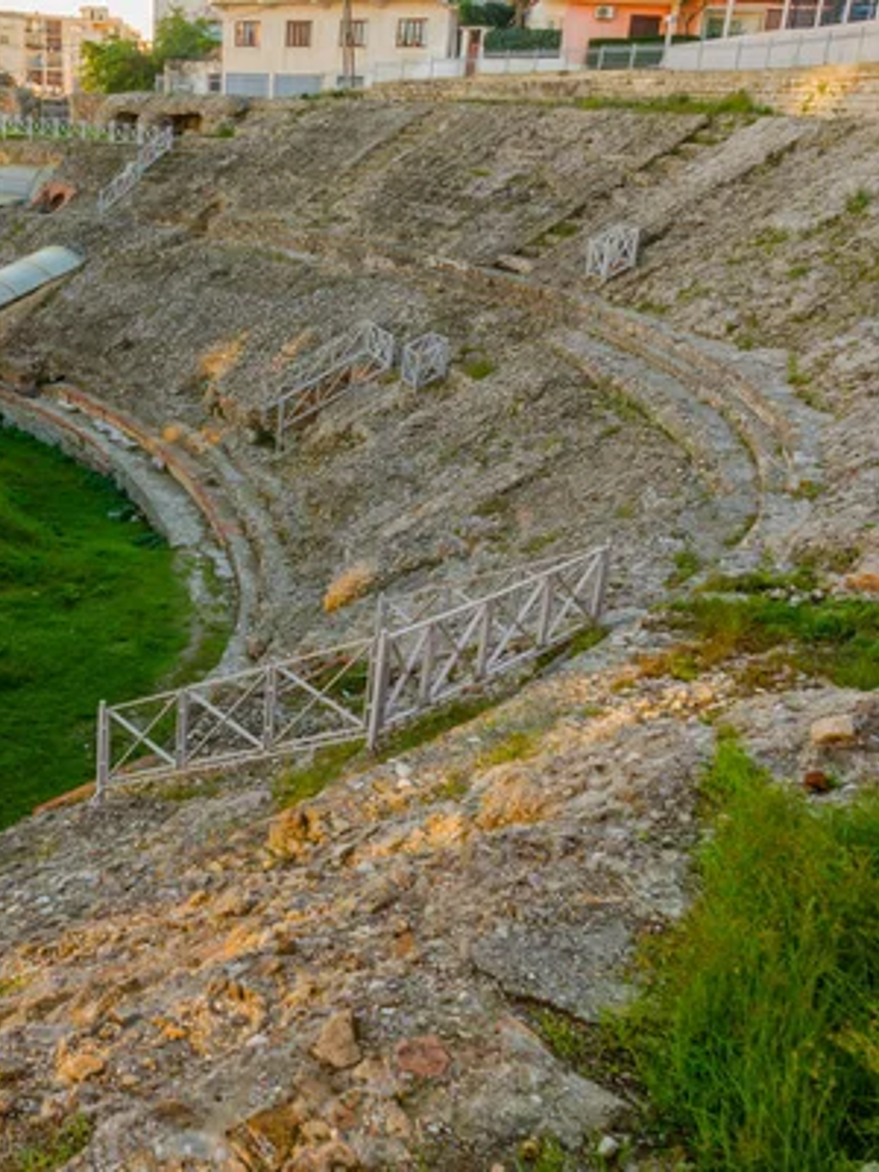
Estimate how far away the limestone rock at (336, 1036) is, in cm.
489.1
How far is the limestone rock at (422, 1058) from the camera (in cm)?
478.9
